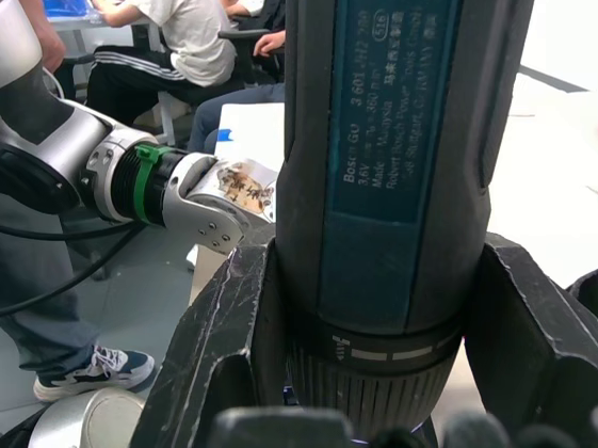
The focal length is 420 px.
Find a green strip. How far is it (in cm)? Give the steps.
Pixel: (150, 155)
Edge pixels: (134, 209), (154, 146)
Span in pixels = √((154 - 134)² + (209 - 146)²) = 66 px
True span ≈ 4.4 cm
Distance = focal length · true span / span in pixels = 420 · 4.4 / 66 = 28.0 cm
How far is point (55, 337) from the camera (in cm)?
87.9
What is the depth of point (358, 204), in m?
0.062
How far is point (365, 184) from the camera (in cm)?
6.1
